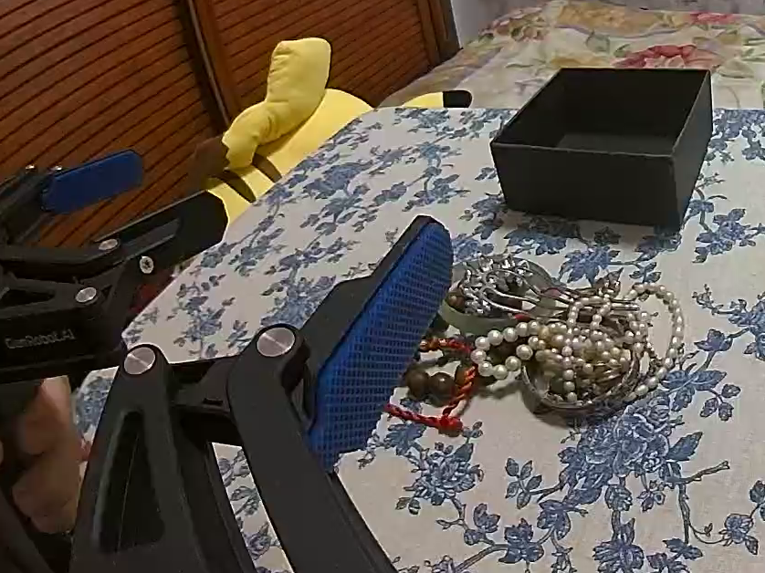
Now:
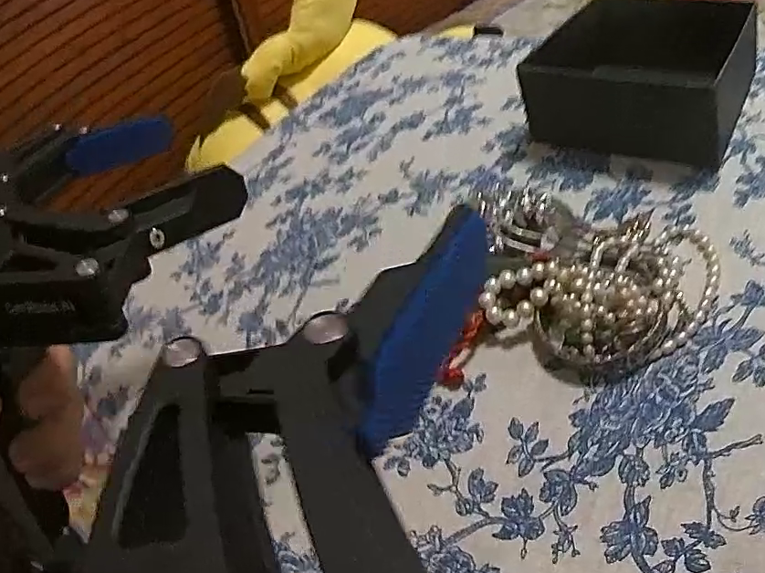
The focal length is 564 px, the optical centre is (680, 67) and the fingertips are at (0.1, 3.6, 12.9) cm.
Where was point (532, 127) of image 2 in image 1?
[507, 197]
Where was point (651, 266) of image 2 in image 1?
[622, 320]
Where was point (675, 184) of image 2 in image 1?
[640, 245]
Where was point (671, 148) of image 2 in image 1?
[635, 212]
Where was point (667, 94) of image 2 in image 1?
[629, 163]
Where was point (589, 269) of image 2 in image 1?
[567, 326]
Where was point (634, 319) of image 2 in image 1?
[610, 368]
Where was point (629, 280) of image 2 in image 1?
[603, 334]
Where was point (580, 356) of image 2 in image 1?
[563, 402]
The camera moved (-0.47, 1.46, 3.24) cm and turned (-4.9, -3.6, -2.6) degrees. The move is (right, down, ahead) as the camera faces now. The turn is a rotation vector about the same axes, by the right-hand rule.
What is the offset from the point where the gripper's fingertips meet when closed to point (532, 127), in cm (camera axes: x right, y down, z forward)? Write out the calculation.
Same point in image 1: (507, 197)
Lens distortion: too large to triangulate
Depth ~ 35.7 cm
Right of the camera ~ -9.6 cm
Down from the camera ~ 3.9 cm
From the fingertips = (right, down, depth) - fingertips = (-9.6, 3.9, 35.7) - (0.1, 3.6, 12.9) = (-9.7, 0.3, 22.8) cm
Between the fingers? no
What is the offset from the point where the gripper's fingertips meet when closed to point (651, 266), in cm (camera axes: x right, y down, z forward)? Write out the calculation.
Same point in image 1: (622, 320)
Lens distortion: too large to triangulate
Depth ~ 24.8 cm
Right of the camera ~ -1.3 cm
Down from the camera ~ 9.2 cm
From the fingertips = (right, down, depth) - fingertips = (-1.3, 9.2, 24.8) - (0.1, 3.6, 12.9) = (-1.4, 5.6, 11.9) cm
Between the fingers? no
